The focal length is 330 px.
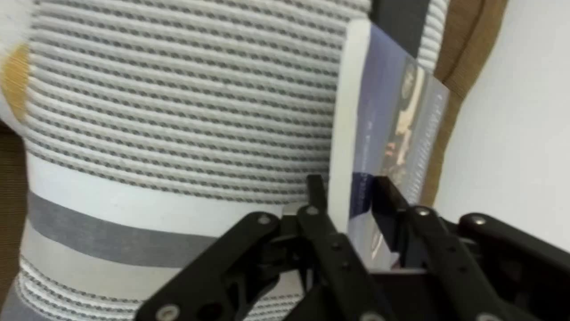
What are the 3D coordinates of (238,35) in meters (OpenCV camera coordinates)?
(-0.024, -0.062, 0.159)

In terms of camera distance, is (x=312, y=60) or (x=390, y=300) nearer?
(x=390, y=300)

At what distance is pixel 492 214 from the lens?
2.050 feet

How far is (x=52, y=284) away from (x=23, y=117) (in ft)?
0.324

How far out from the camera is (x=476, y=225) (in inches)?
4.54

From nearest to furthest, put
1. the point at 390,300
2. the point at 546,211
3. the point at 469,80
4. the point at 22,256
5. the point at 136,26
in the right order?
1. the point at 390,300
2. the point at 136,26
3. the point at 22,256
4. the point at 469,80
5. the point at 546,211

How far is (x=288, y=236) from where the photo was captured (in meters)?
0.119

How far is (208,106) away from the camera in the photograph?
0.167 m

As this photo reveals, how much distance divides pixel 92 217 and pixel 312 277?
0.457 feet

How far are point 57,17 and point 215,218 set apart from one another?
0.129 m

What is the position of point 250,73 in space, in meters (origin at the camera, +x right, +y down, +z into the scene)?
(-0.019, -0.045, 0.166)

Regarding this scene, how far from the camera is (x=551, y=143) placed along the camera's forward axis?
0.553m

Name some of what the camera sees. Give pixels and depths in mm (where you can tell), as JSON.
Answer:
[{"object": "pillow", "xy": [178, 133], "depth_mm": 170}, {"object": "book", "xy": [384, 120]}]

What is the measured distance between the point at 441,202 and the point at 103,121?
0.651 meters

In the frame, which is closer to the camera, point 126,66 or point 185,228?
point 126,66

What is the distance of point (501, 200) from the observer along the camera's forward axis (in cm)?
61.2

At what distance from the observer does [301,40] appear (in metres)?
0.168

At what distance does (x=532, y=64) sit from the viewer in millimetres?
538
